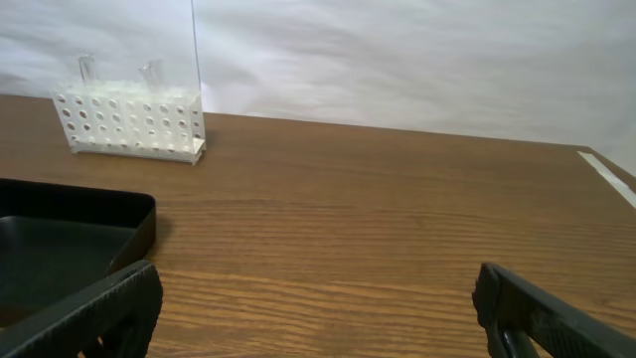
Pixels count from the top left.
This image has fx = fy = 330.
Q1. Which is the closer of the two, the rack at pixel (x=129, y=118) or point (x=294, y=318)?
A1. Point (x=294, y=318)

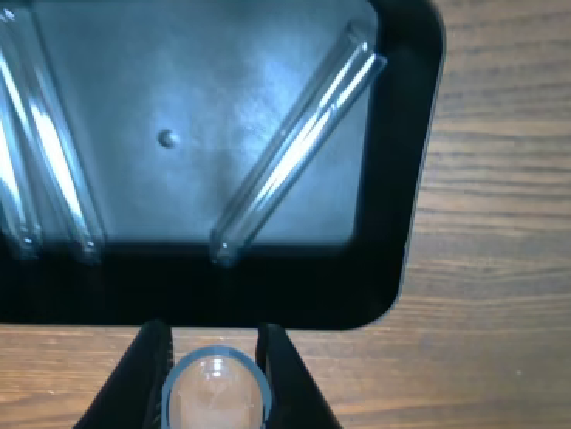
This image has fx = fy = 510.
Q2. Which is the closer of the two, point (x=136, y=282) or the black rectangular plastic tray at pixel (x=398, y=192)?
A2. The black rectangular plastic tray at pixel (x=398, y=192)

